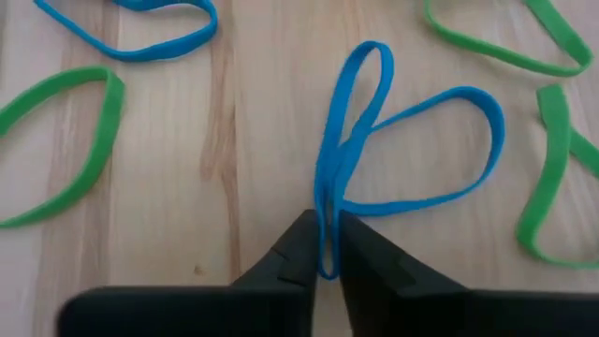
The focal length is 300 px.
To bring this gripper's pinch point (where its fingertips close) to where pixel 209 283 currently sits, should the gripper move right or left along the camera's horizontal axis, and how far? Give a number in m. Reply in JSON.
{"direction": "left", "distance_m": 0.043}

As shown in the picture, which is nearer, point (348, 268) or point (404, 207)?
point (348, 268)

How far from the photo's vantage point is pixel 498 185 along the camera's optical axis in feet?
0.37

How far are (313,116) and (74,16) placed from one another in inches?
4.21

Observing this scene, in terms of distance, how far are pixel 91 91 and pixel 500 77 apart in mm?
163

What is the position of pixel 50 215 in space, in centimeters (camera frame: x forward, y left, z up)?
(10.9, 9.1, -1.6)

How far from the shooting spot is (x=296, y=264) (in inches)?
2.60

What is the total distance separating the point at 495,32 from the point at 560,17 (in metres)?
0.03

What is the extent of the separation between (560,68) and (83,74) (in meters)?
0.19

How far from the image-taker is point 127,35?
0.402ft

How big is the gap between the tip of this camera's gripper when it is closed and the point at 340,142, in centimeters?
3.0

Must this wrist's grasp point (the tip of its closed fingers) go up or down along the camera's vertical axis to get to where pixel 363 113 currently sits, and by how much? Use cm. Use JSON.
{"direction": "up", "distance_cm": 4.0}

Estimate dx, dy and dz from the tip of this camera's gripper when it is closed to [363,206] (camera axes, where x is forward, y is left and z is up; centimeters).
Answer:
(0.0, -1.2, 0.5)

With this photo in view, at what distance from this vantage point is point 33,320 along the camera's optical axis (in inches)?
4.02

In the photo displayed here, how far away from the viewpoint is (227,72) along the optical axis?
120 mm

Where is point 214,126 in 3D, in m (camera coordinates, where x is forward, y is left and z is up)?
(0.116, 0.033, 0.017)

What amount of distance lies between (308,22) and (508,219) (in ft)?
0.36

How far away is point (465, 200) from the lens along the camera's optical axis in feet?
0.37

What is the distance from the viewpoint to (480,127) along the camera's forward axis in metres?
0.12

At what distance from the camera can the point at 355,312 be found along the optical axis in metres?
0.08

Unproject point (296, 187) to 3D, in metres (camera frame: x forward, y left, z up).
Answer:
(0.112, 0.002, -0.006)

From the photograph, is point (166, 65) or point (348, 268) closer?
point (348, 268)

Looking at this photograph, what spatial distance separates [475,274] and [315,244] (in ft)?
0.23

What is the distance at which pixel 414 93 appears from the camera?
120 mm

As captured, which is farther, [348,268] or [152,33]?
[152,33]
